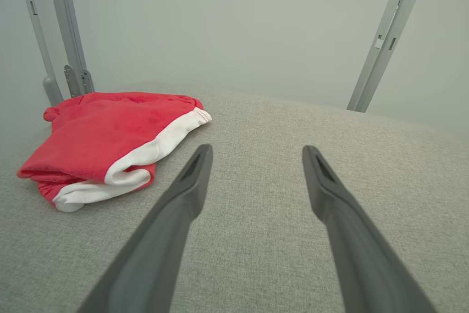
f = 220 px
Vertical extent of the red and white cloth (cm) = 4.6
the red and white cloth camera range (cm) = 20.9
